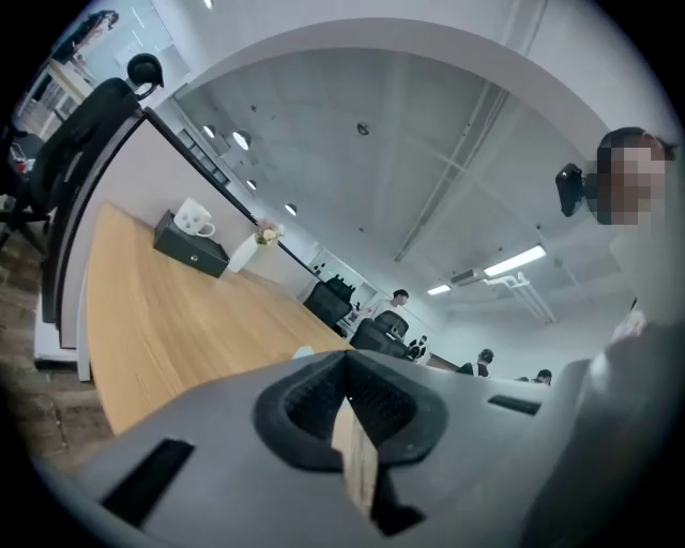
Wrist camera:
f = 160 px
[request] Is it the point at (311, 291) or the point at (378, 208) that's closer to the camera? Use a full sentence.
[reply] The point at (311, 291) and the point at (378, 208) differ in depth, and the closer of them is the point at (311, 291).
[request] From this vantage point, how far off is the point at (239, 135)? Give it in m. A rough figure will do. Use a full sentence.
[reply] The point at (239, 135) lies at roughly 2.6 m from the camera.
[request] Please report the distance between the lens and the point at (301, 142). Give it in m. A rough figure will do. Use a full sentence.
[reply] The distance between the lens and the point at (301, 142) is 3.6 m.
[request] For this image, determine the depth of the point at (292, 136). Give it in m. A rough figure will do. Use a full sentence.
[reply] The picture puts the point at (292, 136) at a depth of 3.5 m.
